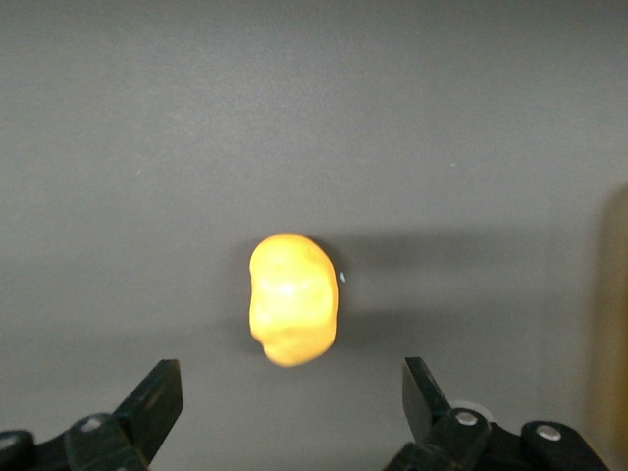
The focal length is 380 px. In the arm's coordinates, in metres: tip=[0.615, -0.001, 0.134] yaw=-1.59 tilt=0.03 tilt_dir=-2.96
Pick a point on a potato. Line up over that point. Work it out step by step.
Potato: at (292, 312)
Where the gripper would land: (300, 316)
Error right in the picture ≈ -0.005 m
Error up in the picture ≈ 0.003 m
Picture right, in the arm's axes = (cos(yaw), sin(yaw)) = (cos(-1.59), sin(-1.59)) = (-0.019, -1.000)
Picture up, in the arm's axes = (-sin(yaw), cos(yaw)) = (1.000, -0.019)
Move = error right × picture right + error up × picture up = -0.005 × (-0.019, -1.000) + 0.003 × (1.000, -0.019) = (0.003, 0.005) m
Target = tip + move = (0.615, -0.001) + (0.003, 0.005) = (0.618, 0.004) m
Length of the move = √(0.003² + 0.005²) = 0.006 m
Lined up before the move (within 0.02 m)? 0.006 < 0.02, so yes
